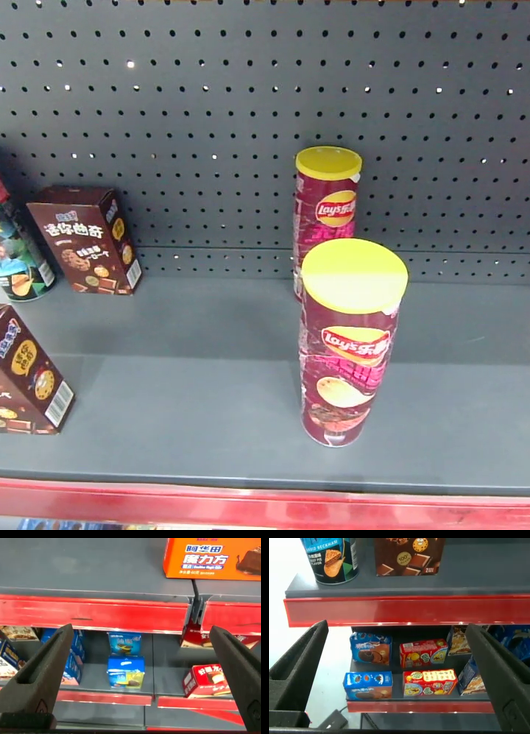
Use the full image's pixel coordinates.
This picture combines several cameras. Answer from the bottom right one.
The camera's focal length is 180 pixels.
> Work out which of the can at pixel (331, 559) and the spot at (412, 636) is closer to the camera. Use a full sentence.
Of the can at pixel (331, 559) and the spot at (412, 636), the one in front from the camera's view is the can at pixel (331, 559).
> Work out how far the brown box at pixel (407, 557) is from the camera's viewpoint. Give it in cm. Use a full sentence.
The camera is separated from the brown box at pixel (407, 557) by 24.2 cm.
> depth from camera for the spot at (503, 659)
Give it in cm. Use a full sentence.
The spot at (503, 659) appears at a camera distance of 9.7 cm.
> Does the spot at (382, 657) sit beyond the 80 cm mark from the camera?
nope
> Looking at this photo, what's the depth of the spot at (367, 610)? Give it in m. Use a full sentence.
Measured from the camera, the spot at (367, 610) is 0.247 m away.
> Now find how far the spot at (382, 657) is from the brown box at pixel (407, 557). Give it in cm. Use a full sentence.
The vector from the brown box at pixel (407, 557) to the spot at (382, 657) has a length of 42.1 cm.
